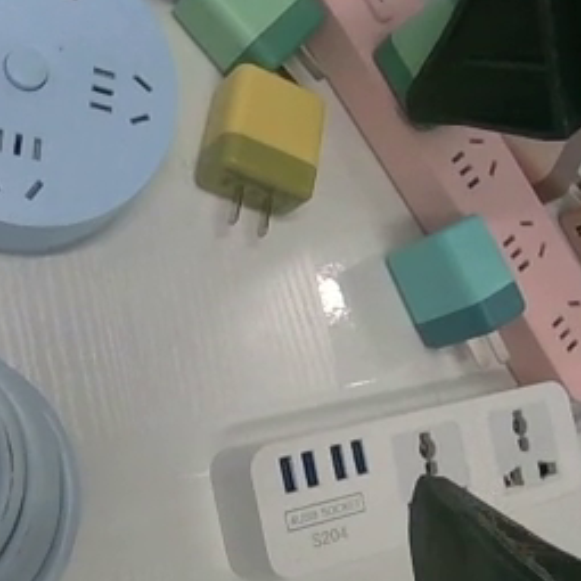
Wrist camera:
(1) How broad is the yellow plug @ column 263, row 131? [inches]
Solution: 1.7 inches
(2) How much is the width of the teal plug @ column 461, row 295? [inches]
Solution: 1.7 inches
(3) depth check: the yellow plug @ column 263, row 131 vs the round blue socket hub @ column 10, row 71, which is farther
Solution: the yellow plug
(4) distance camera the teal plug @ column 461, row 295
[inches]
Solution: 13.9 inches
